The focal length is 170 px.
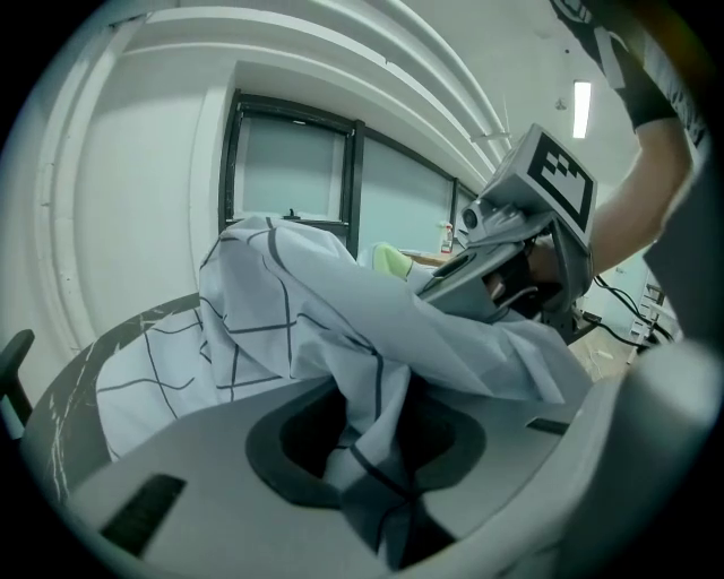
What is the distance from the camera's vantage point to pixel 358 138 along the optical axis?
1.052m

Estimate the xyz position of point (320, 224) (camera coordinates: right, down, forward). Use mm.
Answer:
(-271, -441, 1157)

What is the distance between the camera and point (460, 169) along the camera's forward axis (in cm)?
162.3

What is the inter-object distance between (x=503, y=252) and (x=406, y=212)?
5.815 ft

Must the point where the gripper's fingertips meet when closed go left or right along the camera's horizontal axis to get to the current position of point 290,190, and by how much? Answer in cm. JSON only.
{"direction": "left", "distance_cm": 47.0}

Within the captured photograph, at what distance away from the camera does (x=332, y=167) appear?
1115 mm

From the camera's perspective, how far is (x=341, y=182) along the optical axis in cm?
119.6

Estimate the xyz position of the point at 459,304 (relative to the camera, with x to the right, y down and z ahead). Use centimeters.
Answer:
(6.4, 1.2, 9.8)

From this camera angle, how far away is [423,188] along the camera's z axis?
1696 millimetres

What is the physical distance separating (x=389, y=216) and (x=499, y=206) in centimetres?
154.6

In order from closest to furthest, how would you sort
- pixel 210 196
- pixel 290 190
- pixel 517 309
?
pixel 517 309 < pixel 210 196 < pixel 290 190

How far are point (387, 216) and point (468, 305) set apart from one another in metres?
1.572

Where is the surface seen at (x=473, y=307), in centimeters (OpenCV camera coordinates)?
(7.3, 1.3, 9.7)

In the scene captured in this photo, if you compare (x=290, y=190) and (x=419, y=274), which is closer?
(x=419, y=274)

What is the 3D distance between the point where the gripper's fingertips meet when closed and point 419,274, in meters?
0.076

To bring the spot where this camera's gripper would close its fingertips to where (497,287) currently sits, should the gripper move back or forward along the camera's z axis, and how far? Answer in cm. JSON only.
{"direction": "back", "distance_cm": 2.0}

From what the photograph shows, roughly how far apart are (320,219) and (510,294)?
128.4cm

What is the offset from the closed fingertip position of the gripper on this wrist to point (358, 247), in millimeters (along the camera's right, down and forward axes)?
(-15, -368, 1228)

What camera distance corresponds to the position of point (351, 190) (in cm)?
117.6

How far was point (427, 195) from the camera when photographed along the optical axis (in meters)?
1.761

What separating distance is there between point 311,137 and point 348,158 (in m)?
0.315

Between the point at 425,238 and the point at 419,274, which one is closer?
the point at 419,274

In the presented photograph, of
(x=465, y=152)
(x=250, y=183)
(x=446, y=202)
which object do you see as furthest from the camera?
(x=446, y=202)

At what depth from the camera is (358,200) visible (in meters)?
1.216

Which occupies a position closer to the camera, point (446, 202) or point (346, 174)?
point (346, 174)

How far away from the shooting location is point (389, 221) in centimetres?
153.9

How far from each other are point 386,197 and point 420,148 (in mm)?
651
